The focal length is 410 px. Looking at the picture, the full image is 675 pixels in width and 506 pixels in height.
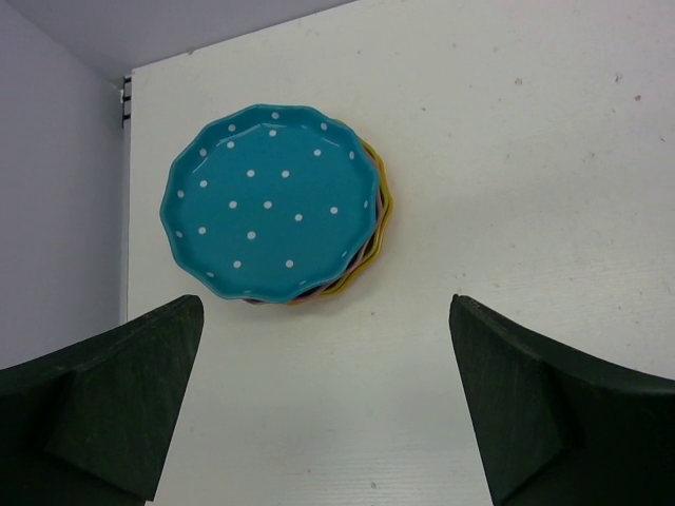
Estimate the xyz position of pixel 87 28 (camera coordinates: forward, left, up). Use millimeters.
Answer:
(485, 302, 274)

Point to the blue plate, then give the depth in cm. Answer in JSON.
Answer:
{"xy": [269, 202], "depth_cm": 37.9}

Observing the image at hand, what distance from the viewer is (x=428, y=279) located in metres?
0.393

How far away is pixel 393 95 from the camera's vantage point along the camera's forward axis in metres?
0.446

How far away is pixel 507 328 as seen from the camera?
0.108m

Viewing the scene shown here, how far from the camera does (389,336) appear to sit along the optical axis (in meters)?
0.390

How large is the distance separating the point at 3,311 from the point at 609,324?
1.791 feet

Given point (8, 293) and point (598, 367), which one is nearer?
point (598, 367)

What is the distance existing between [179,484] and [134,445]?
14.73 inches

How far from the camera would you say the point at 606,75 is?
394 mm

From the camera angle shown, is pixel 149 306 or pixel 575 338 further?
pixel 149 306

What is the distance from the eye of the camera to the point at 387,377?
0.383 meters

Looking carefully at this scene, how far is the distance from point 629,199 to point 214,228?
373mm

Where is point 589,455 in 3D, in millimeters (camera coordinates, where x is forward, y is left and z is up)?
(67, -41, -32)

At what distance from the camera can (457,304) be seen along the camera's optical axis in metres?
0.142

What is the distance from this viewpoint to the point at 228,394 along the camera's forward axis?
16.46 inches

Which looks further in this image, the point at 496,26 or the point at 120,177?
the point at 120,177

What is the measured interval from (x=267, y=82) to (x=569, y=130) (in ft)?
1.095
